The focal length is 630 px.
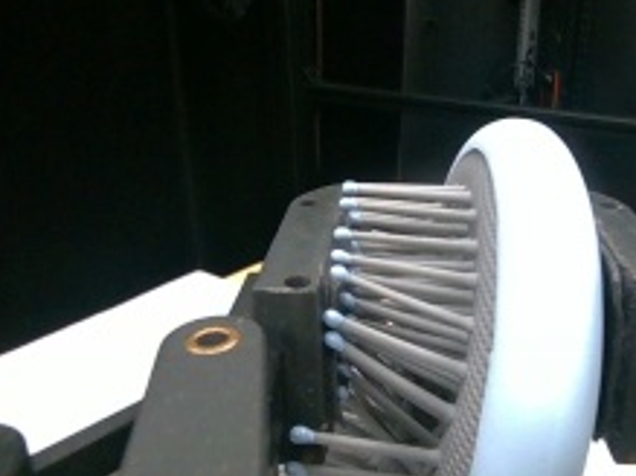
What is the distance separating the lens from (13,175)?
1.187 m

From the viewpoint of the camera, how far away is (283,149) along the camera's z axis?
154.7cm

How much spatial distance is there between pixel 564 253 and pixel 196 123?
1.416 m

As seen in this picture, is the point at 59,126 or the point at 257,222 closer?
the point at 59,126

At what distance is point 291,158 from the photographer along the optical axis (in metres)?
1.529

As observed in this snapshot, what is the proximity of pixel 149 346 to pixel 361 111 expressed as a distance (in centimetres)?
100.9

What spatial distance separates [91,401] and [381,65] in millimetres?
1116

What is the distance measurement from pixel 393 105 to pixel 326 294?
4.221ft

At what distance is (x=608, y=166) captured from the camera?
161.8 cm

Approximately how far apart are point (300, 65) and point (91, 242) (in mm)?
599

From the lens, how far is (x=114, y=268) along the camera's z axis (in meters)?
1.378

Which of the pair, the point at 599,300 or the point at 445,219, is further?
the point at 445,219

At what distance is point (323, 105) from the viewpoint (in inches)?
58.59

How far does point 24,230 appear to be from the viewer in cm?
122.7

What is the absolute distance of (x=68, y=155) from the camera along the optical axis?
1.250 metres

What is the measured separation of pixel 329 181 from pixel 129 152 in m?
0.482

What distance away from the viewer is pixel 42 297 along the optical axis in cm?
127.8

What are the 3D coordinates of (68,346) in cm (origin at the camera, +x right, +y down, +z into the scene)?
(-21.1, 9.3, 56.8)

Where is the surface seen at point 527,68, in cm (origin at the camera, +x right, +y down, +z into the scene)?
(67.1, -54.6, 193.2)

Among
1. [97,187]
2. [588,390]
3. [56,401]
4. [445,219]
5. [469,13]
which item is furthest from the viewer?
[469,13]

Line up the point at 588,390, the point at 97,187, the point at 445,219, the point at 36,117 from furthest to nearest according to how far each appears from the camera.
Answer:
the point at 97,187 > the point at 36,117 > the point at 445,219 > the point at 588,390

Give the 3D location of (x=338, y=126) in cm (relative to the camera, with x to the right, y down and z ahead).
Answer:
(5.3, -27.0, 151.1)

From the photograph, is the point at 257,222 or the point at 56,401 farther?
the point at 257,222
